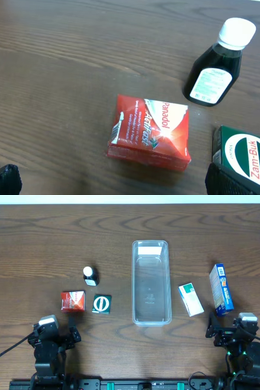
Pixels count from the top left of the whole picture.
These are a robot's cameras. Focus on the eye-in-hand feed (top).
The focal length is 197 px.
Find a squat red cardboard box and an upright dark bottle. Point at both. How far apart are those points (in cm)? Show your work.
Squat red cardboard box: at (150, 134), depth ≈ 20.5 cm
Upright dark bottle: at (217, 67), depth ≈ 22.3 cm
Offset across the image ≈ 10.9 cm
Depth offset = 22.3 - 20.5 = 1.8 cm
Distance = √(offset across the image² + depth offset²) = √(10.9² + 1.8²) = 11.0 cm
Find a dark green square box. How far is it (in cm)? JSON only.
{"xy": [252, 160], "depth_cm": 19.5}
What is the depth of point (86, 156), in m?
0.223
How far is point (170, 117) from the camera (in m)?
0.218
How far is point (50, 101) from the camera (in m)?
0.273
